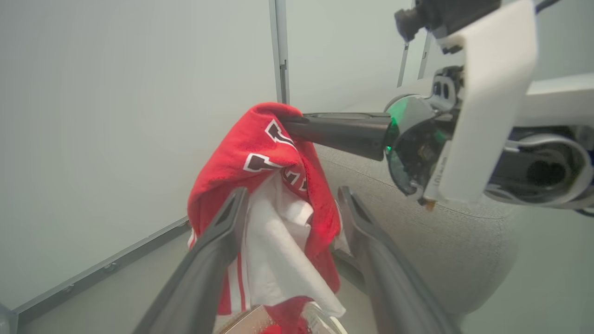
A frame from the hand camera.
From this vantage point, how far off is the garment @ x=242, y=153?

The depth is 0.130m.

Compute the depth of the surface at x=273, y=269 in camera coordinates.

I'd estimate 0.164m.

Compute the depth of the surface at x=199, y=64 in camera coordinates.

The surface at x=199, y=64 sits about 0.638m away.

i need the depth for the surface at x=242, y=146

It's roughly 0.134m from the lens.

Which is the more faraway one, the surface at x=113, y=260 or the surface at x=62, y=220?

It would be the surface at x=113, y=260.

Which sits closer to the camera, the surface at x=194, y=116 or the surface at x=132, y=88, in this frame?

The surface at x=132, y=88 is the nearer one.

Please determine how far apart the surface at x=62, y=220 and the garment @ x=242, y=153 are.

roughly 0.686m

